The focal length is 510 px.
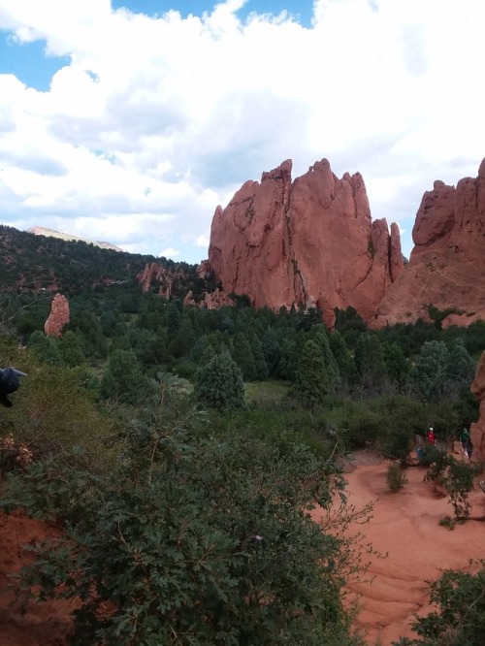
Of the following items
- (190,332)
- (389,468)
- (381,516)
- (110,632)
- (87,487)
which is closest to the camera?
(110,632)

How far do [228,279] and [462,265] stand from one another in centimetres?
2987

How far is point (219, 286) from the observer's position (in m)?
69.7

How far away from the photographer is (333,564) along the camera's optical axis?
12.3ft

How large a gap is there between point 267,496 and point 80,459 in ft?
11.3

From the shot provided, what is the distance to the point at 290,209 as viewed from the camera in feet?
204

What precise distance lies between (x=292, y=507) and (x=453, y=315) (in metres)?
44.8

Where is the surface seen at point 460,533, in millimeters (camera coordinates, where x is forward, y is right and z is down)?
(10719, 4608, 4464)

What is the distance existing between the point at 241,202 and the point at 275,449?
63.9m

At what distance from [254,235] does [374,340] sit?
3489cm

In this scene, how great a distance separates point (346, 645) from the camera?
449 centimetres

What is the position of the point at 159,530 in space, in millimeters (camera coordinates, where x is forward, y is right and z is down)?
(2988, -489, 1222)

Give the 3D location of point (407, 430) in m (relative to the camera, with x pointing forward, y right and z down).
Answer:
(16.86, 5.50, 3.57)

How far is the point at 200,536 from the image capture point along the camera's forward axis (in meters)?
3.08

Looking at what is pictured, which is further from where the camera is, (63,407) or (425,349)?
(425,349)

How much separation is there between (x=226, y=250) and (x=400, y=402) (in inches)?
1959

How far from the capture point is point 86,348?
3441cm

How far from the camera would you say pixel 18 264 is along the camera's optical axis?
53.9 m

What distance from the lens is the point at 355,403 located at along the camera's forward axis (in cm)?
2314

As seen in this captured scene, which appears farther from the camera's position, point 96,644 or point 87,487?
point 87,487

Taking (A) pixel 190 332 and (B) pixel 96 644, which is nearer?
(B) pixel 96 644

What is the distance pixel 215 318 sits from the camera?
49.6 metres

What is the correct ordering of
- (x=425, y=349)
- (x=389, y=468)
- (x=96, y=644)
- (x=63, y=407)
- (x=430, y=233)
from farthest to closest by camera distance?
(x=430, y=233) → (x=425, y=349) → (x=389, y=468) → (x=63, y=407) → (x=96, y=644)
